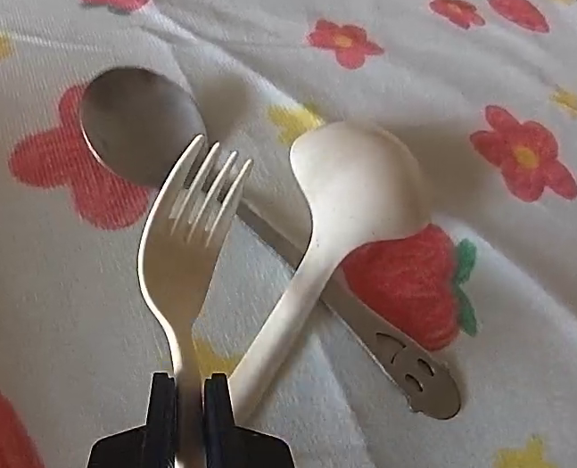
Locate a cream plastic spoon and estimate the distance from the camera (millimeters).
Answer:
[357,174], 171 millimeters

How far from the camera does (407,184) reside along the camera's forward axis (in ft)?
0.573

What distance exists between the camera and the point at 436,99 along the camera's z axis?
241 mm

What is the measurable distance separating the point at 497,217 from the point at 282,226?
0.297 feet

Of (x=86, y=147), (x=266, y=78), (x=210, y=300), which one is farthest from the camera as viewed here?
(x=266, y=78)

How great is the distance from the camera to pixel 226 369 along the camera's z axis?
154 millimetres

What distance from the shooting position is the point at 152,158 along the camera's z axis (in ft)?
0.590

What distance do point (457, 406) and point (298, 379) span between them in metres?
0.053

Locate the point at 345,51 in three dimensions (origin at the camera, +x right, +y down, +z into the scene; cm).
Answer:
(2.9, -8.5, 24.6)

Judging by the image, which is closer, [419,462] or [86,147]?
[419,462]

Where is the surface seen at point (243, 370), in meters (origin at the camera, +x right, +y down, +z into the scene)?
(-0.012, 0.039, 0.154)

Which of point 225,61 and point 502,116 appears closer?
point 225,61

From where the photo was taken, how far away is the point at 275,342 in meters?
0.159

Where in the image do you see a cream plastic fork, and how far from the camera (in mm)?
(187, 236), 143 mm

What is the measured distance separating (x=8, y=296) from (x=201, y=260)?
0.063 metres

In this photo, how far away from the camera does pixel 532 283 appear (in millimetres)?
196

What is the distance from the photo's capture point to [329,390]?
0.157 m

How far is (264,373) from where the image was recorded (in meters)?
0.154

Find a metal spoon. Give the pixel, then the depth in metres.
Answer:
(138, 125), 0.178 metres
